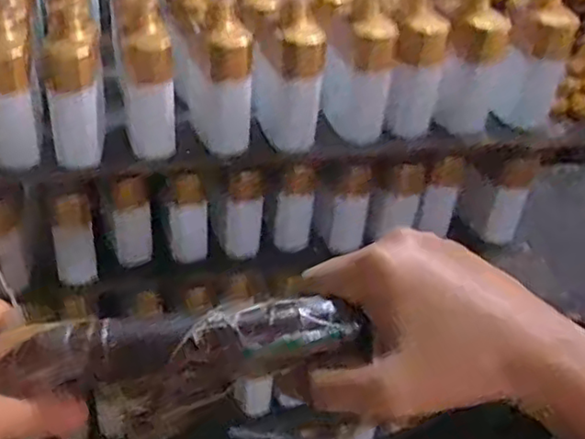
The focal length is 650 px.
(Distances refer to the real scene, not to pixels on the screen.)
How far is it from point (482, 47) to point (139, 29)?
15.76 inches

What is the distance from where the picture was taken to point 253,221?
890mm

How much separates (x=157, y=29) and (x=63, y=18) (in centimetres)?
10.2

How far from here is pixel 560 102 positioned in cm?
223.8

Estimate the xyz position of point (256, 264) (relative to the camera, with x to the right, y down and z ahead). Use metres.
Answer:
(-0.052, 0.065, 0.925)

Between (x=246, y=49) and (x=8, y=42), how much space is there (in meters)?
0.257

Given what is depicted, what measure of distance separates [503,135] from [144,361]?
73.5cm

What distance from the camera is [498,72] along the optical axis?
0.864 meters

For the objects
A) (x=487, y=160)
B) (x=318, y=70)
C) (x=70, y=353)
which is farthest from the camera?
(x=487, y=160)

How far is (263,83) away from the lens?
0.806 metres

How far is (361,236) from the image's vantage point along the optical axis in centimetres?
92.7

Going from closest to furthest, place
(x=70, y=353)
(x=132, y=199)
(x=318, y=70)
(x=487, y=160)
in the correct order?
1. (x=70, y=353)
2. (x=318, y=70)
3. (x=132, y=199)
4. (x=487, y=160)

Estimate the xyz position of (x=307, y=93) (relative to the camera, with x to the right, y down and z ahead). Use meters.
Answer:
(0.014, -0.143, 0.775)

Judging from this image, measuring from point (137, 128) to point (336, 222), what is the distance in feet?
1.019

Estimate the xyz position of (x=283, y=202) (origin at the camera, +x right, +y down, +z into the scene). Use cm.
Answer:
(-1.4, -2.1, 87.9)

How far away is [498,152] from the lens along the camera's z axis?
919 millimetres

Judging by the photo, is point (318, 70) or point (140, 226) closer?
point (318, 70)

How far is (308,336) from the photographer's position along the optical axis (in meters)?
0.281

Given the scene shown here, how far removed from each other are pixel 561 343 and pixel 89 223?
0.653m

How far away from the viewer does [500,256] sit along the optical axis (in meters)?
0.966

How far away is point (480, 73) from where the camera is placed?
85.5 centimetres

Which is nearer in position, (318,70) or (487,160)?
(318,70)

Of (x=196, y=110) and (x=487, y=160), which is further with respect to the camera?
(x=487, y=160)
